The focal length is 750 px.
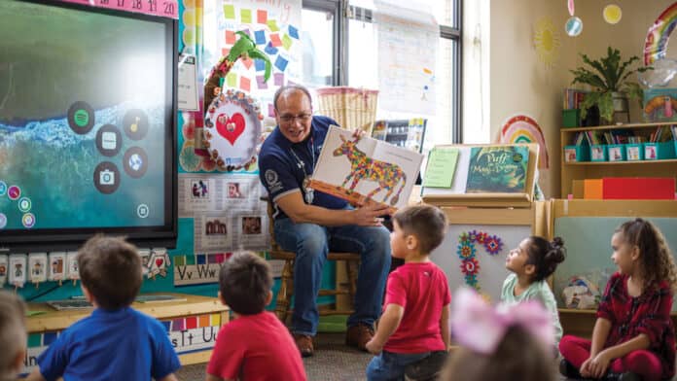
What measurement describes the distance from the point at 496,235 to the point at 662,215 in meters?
0.76

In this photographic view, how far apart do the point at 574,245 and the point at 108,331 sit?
2317 millimetres

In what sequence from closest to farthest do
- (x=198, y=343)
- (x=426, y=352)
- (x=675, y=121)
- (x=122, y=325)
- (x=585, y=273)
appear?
1. (x=122, y=325)
2. (x=426, y=352)
3. (x=198, y=343)
4. (x=585, y=273)
5. (x=675, y=121)

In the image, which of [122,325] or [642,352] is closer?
[122,325]

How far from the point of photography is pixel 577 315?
136 inches

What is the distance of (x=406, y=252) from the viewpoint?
6.87 ft

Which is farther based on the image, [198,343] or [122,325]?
[198,343]

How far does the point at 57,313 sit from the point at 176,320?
0.41 metres

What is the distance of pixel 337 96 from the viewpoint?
3.68m

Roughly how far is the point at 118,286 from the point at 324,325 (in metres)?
1.98

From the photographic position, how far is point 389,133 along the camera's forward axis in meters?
3.80

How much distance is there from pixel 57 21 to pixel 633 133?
411 centimetres

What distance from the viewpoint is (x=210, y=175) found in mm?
3459

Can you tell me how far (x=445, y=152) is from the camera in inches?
139

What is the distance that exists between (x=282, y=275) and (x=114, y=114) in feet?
3.28

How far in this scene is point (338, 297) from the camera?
3.77 m

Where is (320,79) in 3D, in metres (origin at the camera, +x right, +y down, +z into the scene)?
(-0.10, -0.62, 4.16)

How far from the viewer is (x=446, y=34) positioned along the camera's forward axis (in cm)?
502

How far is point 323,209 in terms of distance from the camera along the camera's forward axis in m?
3.03

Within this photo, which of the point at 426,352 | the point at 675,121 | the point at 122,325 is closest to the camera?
the point at 122,325

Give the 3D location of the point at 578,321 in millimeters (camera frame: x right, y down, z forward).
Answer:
(1104, 602, 3455)

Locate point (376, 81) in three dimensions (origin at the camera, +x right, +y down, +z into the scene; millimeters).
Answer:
(226, -644, 4418)

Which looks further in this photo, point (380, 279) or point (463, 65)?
point (463, 65)
